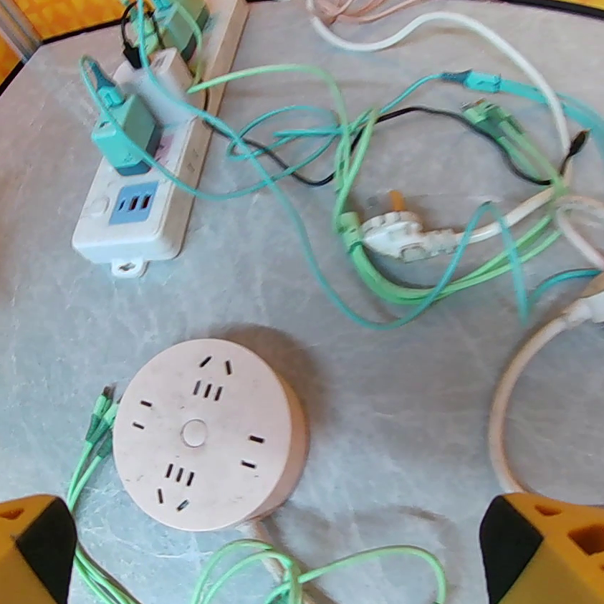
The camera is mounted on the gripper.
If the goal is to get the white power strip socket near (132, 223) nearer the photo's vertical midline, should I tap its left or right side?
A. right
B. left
B. left
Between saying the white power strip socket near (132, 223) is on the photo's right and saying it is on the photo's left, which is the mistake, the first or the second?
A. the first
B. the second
A. the first
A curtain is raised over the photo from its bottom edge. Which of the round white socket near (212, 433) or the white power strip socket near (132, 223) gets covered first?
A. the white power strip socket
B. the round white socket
B. the round white socket
